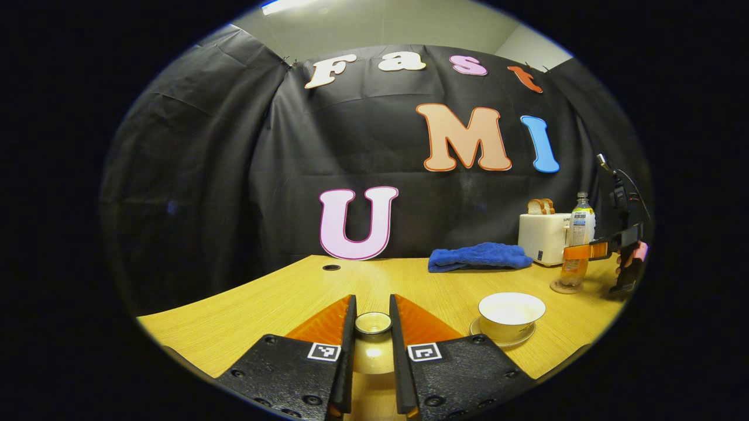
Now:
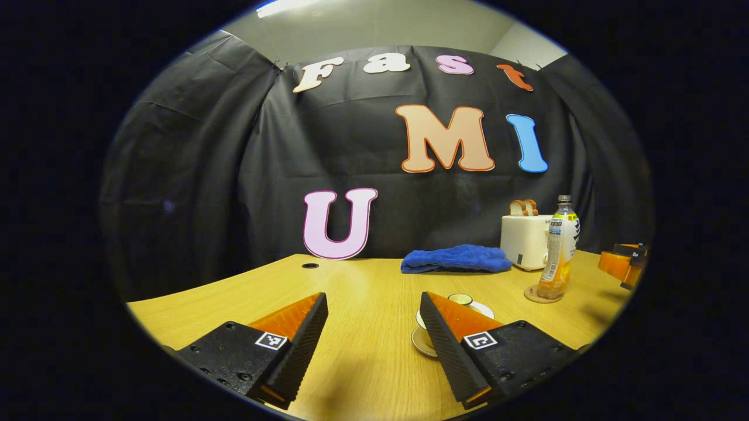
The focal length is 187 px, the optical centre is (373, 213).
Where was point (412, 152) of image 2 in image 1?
[434, 151]
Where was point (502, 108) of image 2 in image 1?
[516, 109]
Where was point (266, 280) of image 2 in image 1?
[288, 285]
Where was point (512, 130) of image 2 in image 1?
[526, 131]
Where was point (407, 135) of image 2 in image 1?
[428, 134]
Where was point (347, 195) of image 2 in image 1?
[367, 194]
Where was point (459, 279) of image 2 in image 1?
[487, 276]
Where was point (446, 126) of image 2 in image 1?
[465, 126]
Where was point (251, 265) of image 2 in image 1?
[264, 267]
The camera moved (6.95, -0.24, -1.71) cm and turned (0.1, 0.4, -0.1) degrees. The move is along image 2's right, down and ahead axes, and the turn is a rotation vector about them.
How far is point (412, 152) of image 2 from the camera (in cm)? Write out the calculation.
Same point in image 1: (434, 151)
Lens distortion: too large to triangulate
Depth by eye ≈ 64.1 cm
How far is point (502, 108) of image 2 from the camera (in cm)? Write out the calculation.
Same point in image 1: (516, 109)
Lens distortion: too large to triangulate
Depth by eye ≈ 54.3 cm
